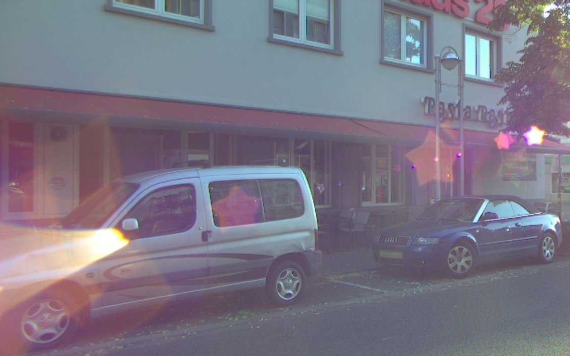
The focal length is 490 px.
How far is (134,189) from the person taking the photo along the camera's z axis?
5.53 m

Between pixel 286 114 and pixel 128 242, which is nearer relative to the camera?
pixel 128 242

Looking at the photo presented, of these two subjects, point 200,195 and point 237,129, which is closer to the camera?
point 200,195

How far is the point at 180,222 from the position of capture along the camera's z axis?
5768 mm

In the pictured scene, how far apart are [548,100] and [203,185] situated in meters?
10.4

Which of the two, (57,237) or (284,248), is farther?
(284,248)

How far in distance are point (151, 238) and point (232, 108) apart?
5.29m

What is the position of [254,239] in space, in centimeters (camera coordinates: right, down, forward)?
(-36, 73, 618)

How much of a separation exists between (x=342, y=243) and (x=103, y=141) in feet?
18.1

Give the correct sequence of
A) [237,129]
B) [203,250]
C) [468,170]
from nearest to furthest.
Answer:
1. [203,250]
2. [237,129]
3. [468,170]

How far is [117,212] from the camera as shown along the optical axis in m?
5.48

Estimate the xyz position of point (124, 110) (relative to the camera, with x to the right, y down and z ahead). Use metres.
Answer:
(-2.49, -1.02, 8.29)

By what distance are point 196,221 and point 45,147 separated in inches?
197

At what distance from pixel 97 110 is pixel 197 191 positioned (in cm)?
300

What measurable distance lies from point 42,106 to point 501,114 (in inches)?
528

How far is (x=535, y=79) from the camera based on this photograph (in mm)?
12257

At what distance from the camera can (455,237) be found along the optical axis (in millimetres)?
8075

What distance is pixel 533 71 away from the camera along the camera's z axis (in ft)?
39.8

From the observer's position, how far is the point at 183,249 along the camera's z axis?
5713mm

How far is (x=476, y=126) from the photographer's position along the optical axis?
1504 cm

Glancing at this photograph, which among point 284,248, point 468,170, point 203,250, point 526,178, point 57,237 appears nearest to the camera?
point 57,237

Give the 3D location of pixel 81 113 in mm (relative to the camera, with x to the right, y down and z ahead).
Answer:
(-2908, -897, 7741)

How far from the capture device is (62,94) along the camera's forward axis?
350 inches
